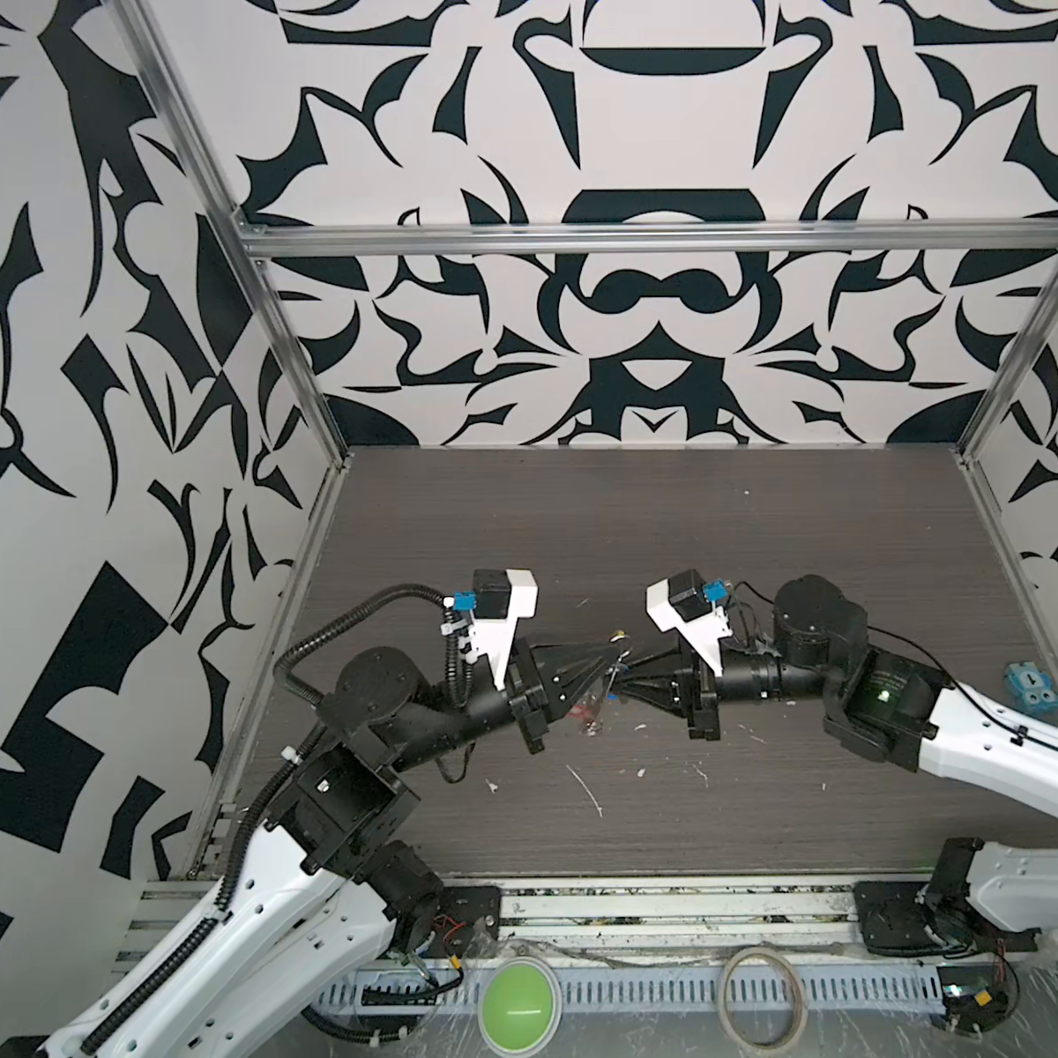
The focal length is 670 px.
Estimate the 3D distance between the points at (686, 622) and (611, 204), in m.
0.645
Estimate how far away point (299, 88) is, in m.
0.811
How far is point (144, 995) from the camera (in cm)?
42.5
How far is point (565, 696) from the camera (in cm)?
56.6
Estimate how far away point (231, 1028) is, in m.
0.517
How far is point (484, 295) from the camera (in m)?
1.037
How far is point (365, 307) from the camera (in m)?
1.045
